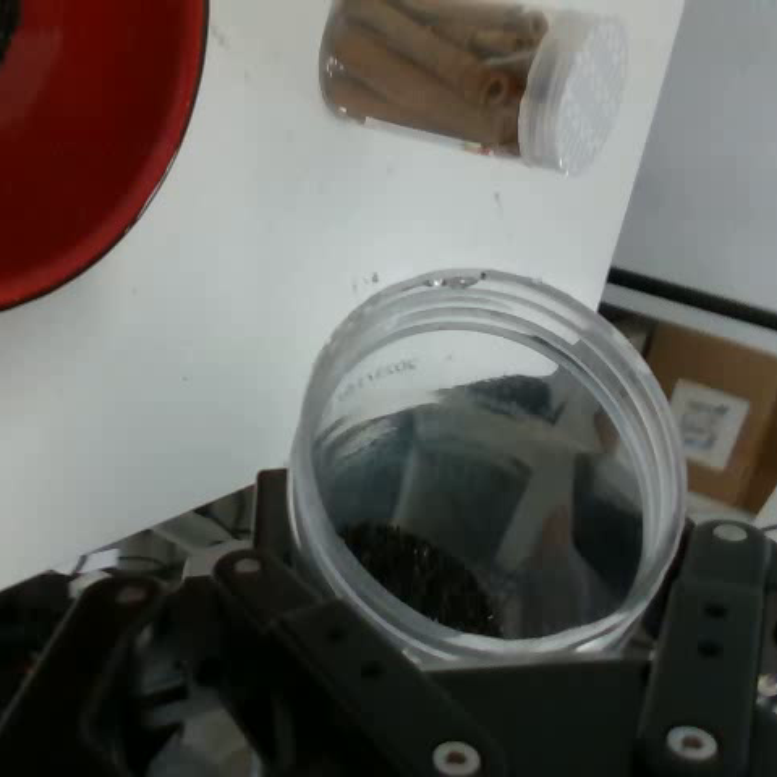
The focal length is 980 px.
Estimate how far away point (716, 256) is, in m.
1.15
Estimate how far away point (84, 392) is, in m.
0.40
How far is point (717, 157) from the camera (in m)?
1.10
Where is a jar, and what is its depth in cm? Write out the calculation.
Position in the image: (522, 81)
Edges: (322, 42), (619, 101)
Size in the image = √((619 - 322)² + (101 - 42)²) = 303 px
Actual size ≈ 13.2 cm
Depth = focal length · actual size / size in the image = 980 · 13.2 / 303 = 42.7 cm
